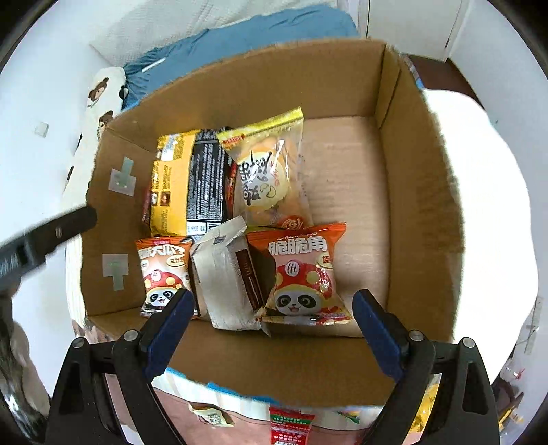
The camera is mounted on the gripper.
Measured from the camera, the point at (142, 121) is 191 millimetres away.
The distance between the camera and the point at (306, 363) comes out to 138 millimetres.
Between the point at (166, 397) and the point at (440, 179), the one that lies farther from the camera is the point at (166, 397).
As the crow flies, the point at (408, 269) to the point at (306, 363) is 107 millimetres.
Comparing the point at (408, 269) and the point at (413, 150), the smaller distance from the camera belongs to the point at (413, 150).
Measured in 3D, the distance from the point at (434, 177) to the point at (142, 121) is 284 millimetres.
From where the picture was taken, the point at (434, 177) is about 95 millimetres away.
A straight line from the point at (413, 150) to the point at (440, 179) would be 39 millimetres long.
